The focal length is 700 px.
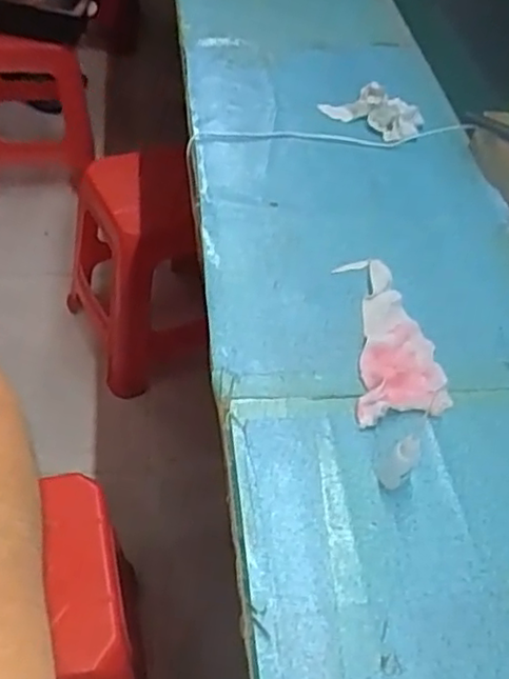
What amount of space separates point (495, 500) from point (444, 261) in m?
0.354

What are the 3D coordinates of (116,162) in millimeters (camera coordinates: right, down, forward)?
(-280, -359, 1420)

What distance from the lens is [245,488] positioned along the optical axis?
0.647 m

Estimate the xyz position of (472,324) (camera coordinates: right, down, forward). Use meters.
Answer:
(0.262, -0.018, 0.833)

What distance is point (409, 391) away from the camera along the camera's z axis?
727 mm

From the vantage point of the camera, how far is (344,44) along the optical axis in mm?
1223

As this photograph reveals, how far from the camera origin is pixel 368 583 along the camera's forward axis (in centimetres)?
59.3

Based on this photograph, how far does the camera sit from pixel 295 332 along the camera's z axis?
776mm

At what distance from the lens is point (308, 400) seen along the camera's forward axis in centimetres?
72.1

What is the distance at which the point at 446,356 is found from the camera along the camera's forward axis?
78.3cm

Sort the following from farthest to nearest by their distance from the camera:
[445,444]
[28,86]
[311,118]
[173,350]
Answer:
[28,86] > [173,350] > [311,118] > [445,444]

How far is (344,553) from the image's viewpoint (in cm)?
61.0

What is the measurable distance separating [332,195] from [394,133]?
0.165 meters

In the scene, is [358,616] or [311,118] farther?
[311,118]

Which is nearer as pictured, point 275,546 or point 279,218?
point 275,546

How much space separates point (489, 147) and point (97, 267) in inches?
42.50

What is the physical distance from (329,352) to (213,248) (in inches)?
8.02

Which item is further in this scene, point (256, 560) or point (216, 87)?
point (216, 87)

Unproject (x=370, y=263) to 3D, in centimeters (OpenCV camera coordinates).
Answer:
(14.1, -9.2, 84.7)

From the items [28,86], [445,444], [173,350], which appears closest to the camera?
[445,444]

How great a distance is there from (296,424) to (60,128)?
1.811m

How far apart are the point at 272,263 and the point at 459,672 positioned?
499 millimetres

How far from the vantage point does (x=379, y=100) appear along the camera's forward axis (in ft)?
3.401
